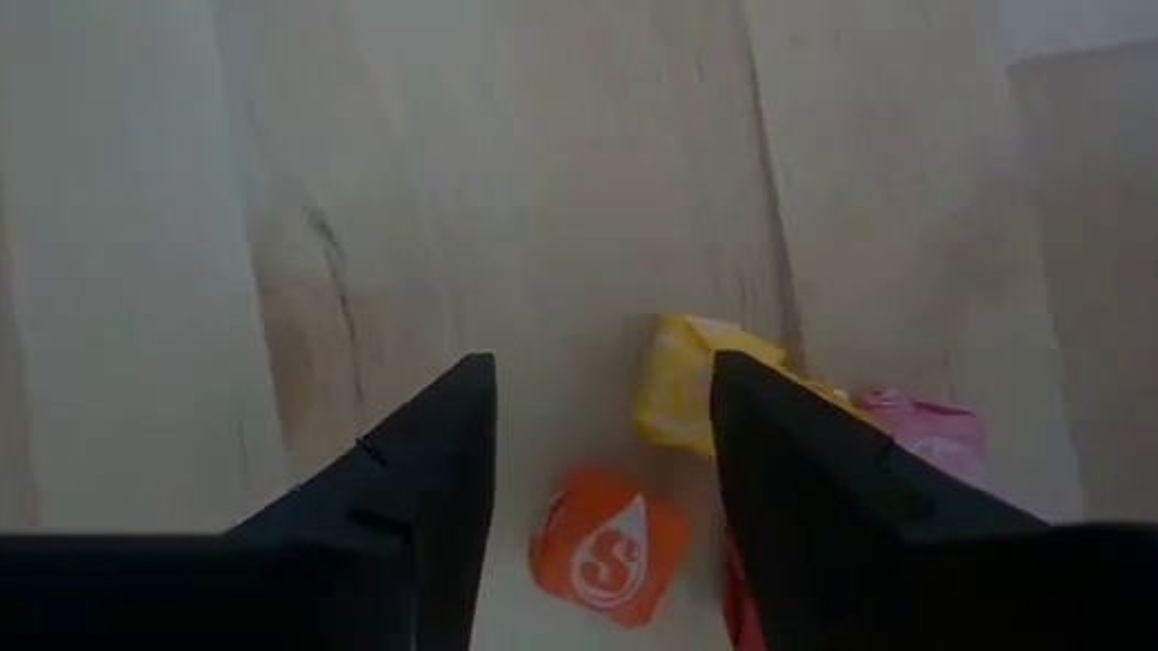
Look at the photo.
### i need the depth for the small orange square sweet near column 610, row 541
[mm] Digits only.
111

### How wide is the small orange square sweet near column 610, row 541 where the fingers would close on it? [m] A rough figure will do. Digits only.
0.02

